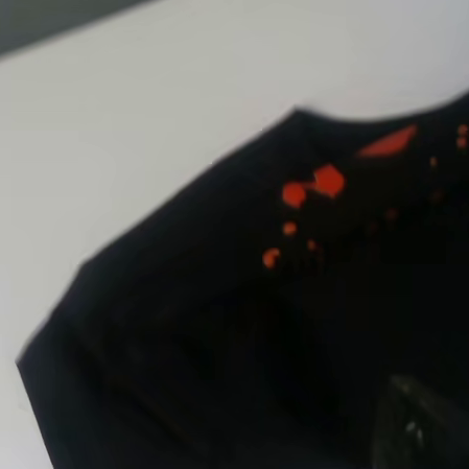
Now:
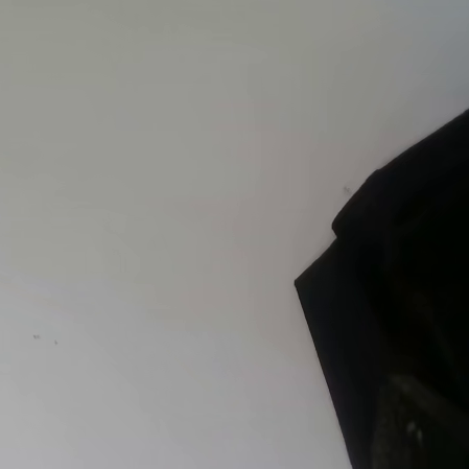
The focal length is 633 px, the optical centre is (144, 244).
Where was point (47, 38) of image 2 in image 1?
[47, 130]
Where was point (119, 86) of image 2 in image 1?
[111, 175]
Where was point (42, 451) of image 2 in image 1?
out of view
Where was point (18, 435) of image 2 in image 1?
out of view
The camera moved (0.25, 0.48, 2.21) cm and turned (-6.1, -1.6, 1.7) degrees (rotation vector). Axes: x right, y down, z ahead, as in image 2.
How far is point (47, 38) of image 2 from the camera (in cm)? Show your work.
Same point in image 1: (47, 130)
Lens distortion: small
Corrected for the turn = (47, 130) rotated by (6.1, 1.6, -1.7) degrees = (58, 62)
Disparity in y = 62 - 38 = 24 px
Pixels from centre = 62 - 244 = -182 px
Depth = (focal length · move down - pixels from centre · move ahead) / disparity = (633 · 0.48 - (-182) · 2.21) / 24 = (303.84 - (-402.22)) / 24 = 706.06 / 24 = 29.4 cm
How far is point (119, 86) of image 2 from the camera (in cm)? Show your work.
Same point in image 1: (111, 175)
Lens distortion: small
Corrected for the turn = (111, 175) rotated by (6.1, 1.6, -1.7) degrees = (125, 107)
Disparity in y = 107 - 86 = 21 px
Pixels from centre = 107 - 244 = -137 px
Depth = (focal length · move down - pixels from centre · move ahead) / disparity = (633 · 0.48 - (-137) · 2.21) / 21 = (303.84 - (-302.77)) / 21 = 606.61 / 21 = 28.9 cm
